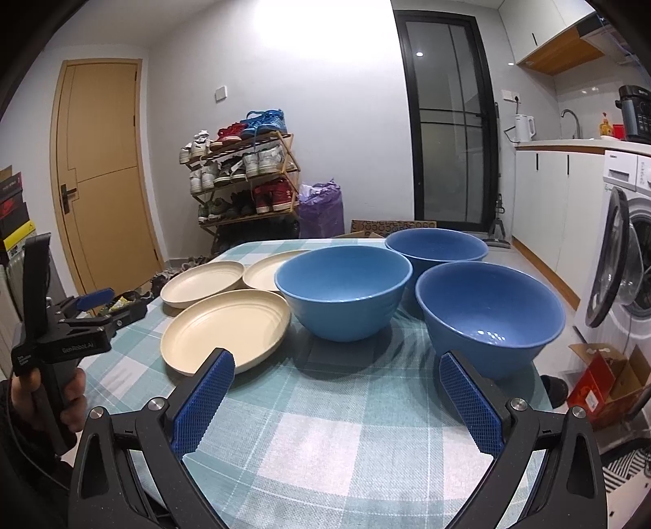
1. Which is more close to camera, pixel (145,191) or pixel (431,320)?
pixel (431,320)
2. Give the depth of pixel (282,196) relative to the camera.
123 cm
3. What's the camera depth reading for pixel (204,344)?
31 cm
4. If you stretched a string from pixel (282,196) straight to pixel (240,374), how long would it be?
113 cm
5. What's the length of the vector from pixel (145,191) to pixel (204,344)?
220 cm
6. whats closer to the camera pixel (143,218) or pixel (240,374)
pixel (240,374)
